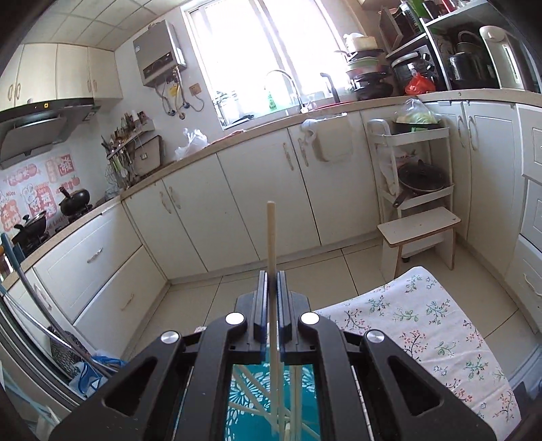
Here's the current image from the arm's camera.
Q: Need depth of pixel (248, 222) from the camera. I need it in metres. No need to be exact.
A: 1.14
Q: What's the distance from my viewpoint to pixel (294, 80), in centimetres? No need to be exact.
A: 123
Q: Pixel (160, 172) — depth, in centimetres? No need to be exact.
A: 104
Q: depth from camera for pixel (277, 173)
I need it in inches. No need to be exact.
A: 40
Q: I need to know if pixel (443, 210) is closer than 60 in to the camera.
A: yes
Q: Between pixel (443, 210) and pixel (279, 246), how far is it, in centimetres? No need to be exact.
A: 91
